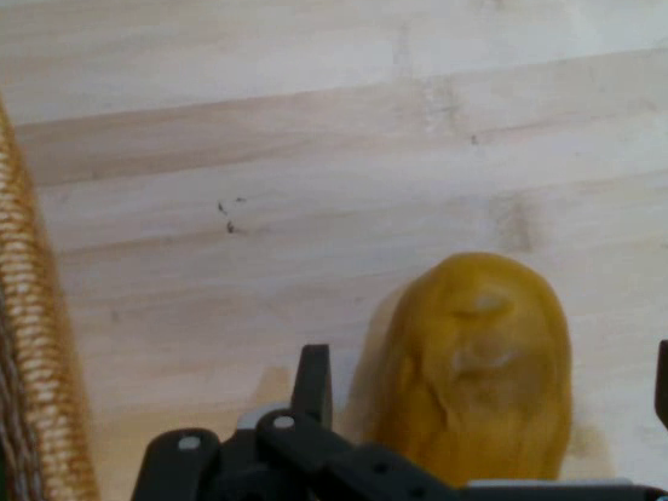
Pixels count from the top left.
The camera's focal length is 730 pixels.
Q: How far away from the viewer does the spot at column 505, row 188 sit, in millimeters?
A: 269 millimeters
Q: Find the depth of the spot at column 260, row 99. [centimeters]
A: 27.4 centimeters
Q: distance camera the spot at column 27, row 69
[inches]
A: 10.8 inches
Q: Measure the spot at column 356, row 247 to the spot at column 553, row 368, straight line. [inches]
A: 3.4 inches
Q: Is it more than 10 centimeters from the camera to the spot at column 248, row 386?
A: Yes
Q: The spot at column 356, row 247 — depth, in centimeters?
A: 26.2 centimeters
